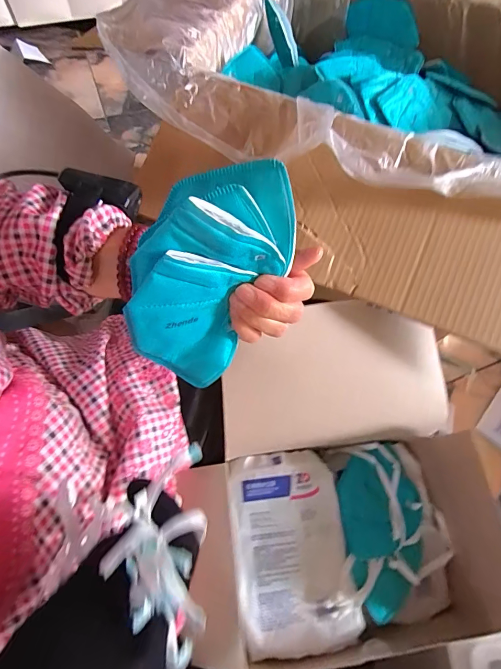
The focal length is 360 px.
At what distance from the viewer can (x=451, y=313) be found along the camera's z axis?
40.4cm

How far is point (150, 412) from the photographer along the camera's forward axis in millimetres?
375

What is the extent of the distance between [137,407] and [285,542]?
0.762 feet

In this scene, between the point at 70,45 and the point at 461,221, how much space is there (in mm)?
1590

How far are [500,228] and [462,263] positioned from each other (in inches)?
2.21

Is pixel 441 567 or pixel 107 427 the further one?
pixel 441 567

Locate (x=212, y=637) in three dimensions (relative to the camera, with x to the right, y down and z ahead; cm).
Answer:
(-3.9, 29.4, 39.3)

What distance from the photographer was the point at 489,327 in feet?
1.314

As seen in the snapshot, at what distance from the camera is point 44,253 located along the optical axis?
0.286 m

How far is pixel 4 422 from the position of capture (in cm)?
27.8

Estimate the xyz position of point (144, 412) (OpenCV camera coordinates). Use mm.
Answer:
(-108, 75, 370)

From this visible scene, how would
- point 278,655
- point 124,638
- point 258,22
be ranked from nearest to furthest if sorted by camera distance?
1. point 124,638
2. point 278,655
3. point 258,22

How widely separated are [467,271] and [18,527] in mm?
475

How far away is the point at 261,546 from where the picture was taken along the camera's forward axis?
43.7 centimetres

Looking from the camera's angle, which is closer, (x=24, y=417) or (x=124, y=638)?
(x=124, y=638)

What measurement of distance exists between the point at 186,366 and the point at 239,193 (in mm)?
158

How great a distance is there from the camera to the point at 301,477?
0.465 meters

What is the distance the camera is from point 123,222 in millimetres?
314

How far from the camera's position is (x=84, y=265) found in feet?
0.914

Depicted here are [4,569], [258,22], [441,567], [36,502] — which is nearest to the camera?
[4,569]

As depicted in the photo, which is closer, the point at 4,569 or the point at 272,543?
the point at 4,569

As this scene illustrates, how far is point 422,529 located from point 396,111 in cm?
56.4

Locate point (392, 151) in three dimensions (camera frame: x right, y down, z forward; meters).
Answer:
(0.166, -0.217, 0.409)
